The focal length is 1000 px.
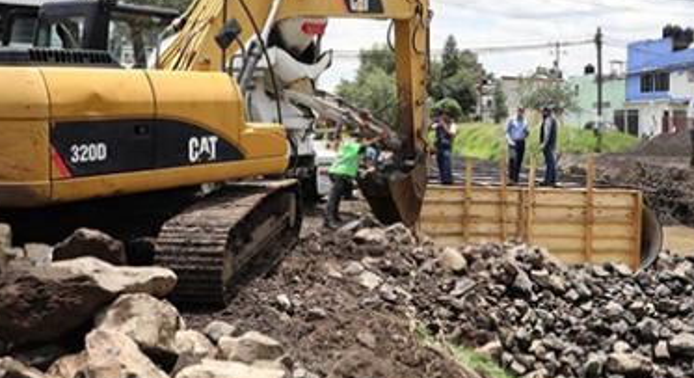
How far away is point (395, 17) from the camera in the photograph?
10750 millimetres

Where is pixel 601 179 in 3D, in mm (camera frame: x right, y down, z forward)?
(6322, -232, 24543)

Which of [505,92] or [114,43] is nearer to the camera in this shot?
[114,43]

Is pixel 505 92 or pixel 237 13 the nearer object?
pixel 237 13

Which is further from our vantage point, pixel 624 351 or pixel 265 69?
pixel 265 69

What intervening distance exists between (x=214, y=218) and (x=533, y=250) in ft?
15.8

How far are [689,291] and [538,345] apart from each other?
8.65 ft

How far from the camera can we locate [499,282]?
921 centimetres

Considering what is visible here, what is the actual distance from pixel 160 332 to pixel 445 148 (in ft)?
37.2

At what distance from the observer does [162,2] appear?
1185 inches

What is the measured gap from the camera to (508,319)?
28.7 ft

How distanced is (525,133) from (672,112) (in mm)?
36321

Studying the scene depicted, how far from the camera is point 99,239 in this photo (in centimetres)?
533

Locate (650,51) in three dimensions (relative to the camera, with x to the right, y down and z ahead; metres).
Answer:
(16.46, -7.49, 53.56)

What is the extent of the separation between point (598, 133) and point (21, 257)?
36312mm

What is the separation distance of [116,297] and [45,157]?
1583 mm

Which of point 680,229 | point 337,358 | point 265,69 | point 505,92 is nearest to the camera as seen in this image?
point 337,358

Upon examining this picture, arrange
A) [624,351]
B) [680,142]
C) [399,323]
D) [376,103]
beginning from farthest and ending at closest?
[376,103], [680,142], [624,351], [399,323]

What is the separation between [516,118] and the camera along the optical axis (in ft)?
57.1

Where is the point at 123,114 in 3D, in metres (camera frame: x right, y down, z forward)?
(-1.34, -0.45, 6.17)

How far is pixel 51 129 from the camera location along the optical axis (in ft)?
19.1

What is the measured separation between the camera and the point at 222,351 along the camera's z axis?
190 inches

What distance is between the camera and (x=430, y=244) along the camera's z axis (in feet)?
32.1
